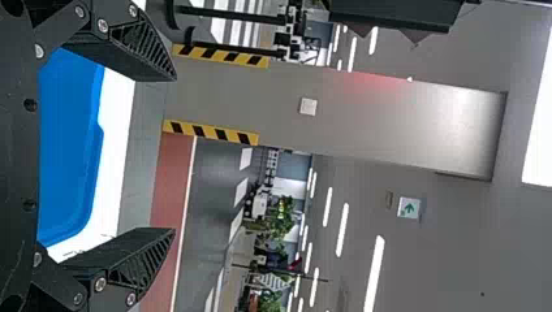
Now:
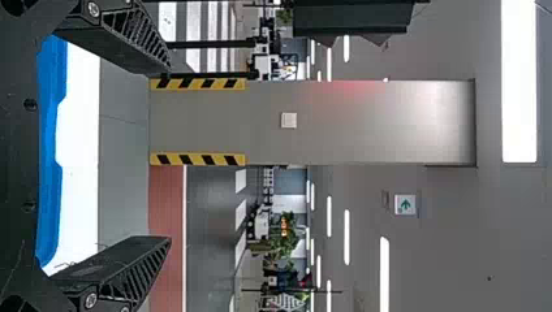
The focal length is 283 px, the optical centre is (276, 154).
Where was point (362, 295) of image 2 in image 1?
[349, 288]
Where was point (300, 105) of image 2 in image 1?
[321, 93]
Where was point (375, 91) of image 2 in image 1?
[401, 90]
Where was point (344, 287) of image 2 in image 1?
[331, 277]
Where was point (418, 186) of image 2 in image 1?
[425, 192]
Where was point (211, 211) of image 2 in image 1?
[214, 185]
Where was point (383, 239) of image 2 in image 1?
[379, 239]
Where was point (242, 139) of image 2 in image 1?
[258, 119]
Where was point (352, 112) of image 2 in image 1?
[374, 108]
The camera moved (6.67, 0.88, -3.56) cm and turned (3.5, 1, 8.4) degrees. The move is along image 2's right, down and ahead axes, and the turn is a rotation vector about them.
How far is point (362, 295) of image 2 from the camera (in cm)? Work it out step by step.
Match in image 1: (349, 288)
Lens distortion: small
Without the rotation = (349, 288) rotated by (-3.5, -1, -8.4) degrees = (366, 297)
Shift in x = 366 - 362 = 4 px, too small to triangulate
Depth by eye ≈ 540.3 cm
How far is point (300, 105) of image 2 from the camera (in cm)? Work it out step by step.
Match in image 1: (321, 93)
Lens distortion: small
Without the rotation = (321, 93) rotated by (-3.5, -1, -8.4) degrees = (307, 105)
Shift in x = 307 - 300 = 7 px, too small to triangulate
Depth by eye ≈ 232.0 cm
